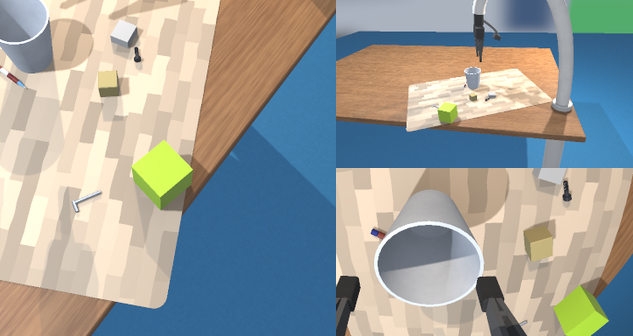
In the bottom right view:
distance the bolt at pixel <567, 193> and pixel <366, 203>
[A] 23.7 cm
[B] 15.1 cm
[A] 23.7 cm
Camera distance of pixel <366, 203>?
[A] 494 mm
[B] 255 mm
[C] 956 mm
[B] 255 mm
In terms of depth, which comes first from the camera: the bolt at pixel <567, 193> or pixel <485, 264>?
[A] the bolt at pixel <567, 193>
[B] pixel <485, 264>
[A] the bolt at pixel <567, 193>
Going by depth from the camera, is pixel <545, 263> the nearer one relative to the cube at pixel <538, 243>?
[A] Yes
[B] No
[B] No
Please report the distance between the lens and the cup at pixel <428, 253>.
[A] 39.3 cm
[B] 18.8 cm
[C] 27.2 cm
[C] 27.2 cm
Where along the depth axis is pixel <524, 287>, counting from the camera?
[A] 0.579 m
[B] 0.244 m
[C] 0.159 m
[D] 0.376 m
[D] 0.376 m
